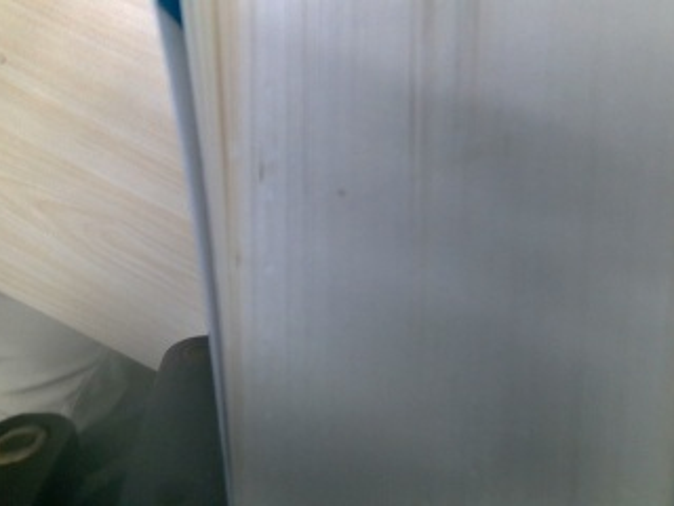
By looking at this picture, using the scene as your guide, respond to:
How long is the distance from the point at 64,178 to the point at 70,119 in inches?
1.60

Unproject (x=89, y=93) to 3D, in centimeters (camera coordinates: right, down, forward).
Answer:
(-16.8, -10.8, 30.3)

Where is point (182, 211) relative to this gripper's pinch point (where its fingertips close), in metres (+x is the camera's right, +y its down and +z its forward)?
(-0.111, -0.035, 0.198)

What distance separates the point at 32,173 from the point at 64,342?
0.523 feet

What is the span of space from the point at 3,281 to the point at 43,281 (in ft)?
0.100

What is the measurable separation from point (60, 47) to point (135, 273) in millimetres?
160

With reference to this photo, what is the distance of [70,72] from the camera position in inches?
11.85

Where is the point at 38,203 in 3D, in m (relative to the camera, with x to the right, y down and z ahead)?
(-0.210, -0.035, 0.313)

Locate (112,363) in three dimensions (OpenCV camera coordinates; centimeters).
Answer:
(-20.3, 10.0, 40.6)

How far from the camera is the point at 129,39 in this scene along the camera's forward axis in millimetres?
297

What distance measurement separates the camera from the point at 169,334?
0.320 meters

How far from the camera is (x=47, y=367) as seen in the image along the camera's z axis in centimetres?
39.0

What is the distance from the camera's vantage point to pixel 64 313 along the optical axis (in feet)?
1.053

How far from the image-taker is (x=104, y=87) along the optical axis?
0.990ft

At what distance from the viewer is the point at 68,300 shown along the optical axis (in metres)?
0.320

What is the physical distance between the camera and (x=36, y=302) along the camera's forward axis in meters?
0.321

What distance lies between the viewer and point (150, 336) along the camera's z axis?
32.1 cm

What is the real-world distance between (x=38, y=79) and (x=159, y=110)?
0.086 meters

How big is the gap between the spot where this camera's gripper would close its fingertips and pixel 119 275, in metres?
0.259

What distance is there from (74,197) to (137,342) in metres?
0.111
